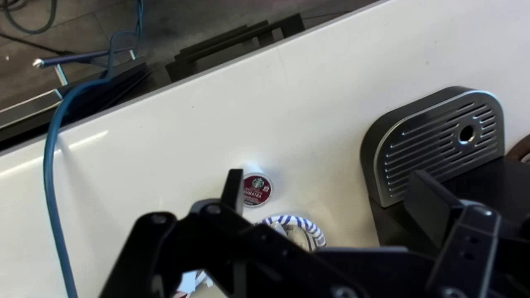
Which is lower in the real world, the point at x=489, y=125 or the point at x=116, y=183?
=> the point at x=116, y=183
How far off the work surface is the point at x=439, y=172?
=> about 4.1 centimeters
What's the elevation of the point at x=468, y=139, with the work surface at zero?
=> about 3.9 centimeters
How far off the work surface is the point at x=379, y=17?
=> about 0.0 centimeters
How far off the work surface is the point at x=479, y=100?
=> about 4.0 centimeters
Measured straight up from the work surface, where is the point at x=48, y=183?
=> about 2.3 centimeters
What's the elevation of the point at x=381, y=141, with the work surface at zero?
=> about 3.8 centimeters
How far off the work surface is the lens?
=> about 36.8 centimeters
